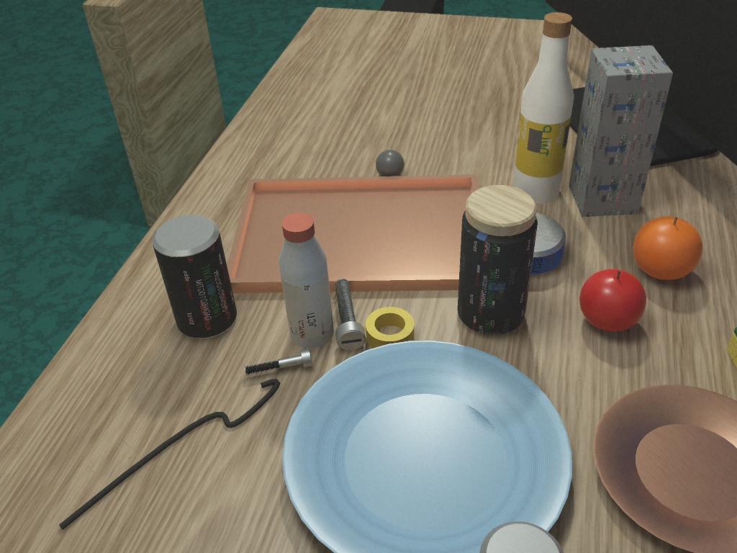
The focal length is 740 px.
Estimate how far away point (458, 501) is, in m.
0.634
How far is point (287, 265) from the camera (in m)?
0.713
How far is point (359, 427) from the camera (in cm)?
69.6
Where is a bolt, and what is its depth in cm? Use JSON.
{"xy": [283, 363], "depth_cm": 74.9}
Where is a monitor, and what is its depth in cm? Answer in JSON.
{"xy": [691, 57], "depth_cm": 91.5}
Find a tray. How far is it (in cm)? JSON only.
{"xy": [357, 230], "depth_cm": 92.2}
